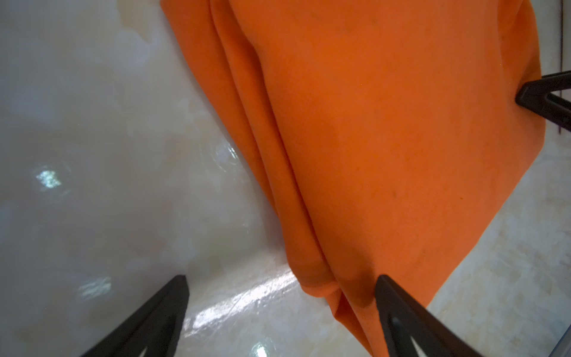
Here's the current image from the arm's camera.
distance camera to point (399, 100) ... 11.6 cm
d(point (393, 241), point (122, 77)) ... 15.2 cm
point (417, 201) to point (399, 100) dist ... 5.9 cm
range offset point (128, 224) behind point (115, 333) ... 2.5 cm
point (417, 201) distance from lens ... 12.4 cm
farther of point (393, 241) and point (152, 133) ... point (393, 241)
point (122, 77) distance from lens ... 8.4 cm
